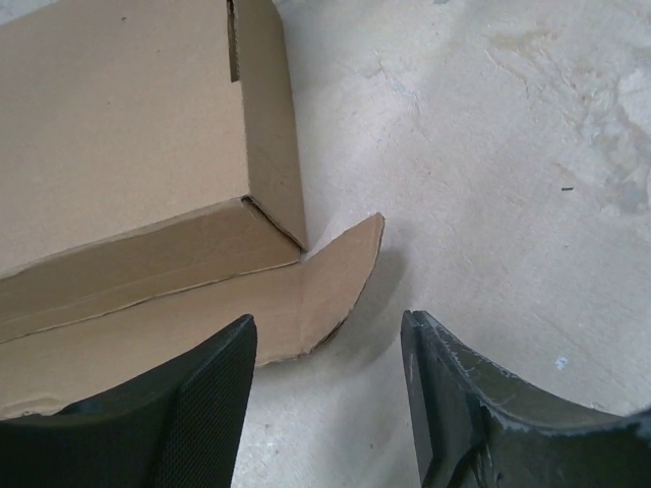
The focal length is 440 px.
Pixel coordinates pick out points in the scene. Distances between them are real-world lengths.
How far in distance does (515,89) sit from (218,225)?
0.164 metres

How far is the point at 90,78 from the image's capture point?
0.232 metres

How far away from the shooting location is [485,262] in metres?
0.191

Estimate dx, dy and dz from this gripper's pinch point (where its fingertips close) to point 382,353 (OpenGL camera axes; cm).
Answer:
(2.2, -2.3, -4.2)

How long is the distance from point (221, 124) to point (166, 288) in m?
0.088

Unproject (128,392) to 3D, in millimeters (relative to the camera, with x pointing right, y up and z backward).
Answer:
(-37, -28, -85)

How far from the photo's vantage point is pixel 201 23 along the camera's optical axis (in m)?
0.220

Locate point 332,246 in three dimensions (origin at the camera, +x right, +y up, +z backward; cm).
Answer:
(0.3, -0.1, -20.3)

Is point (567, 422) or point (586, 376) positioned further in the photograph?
point (586, 376)

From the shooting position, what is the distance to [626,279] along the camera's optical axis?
169 mm

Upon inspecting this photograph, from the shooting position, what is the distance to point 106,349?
0.233 meters

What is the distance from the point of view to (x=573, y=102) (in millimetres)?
207

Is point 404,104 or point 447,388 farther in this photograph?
point 404,104

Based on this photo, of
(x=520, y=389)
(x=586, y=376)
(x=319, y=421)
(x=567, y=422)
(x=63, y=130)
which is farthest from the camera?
(x=63, y=130)

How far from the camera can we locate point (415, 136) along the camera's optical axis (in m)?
0.229

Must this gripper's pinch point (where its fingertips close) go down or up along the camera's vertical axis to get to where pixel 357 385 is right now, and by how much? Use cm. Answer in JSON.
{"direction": "down", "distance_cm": 3.6}

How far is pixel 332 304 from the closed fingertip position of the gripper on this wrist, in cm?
3.9

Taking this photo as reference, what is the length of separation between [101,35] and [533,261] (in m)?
0.251

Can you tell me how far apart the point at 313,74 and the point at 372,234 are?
13.2 cm

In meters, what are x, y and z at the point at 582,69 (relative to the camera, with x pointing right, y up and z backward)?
(0.131, 0.089, -0.212)

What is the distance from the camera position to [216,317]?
0.219m

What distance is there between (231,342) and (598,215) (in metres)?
0.163

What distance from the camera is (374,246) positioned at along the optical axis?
185mm

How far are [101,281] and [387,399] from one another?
0.142 metres

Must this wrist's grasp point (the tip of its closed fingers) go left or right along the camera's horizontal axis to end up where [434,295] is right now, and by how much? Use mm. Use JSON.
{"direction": "right", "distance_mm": 46}

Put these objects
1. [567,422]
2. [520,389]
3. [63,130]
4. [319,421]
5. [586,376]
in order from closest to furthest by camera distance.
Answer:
[567,422]
[520,389]
[586,376]
[319,421]
[63,130]

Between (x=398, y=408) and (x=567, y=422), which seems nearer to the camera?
(x=567, y=422)
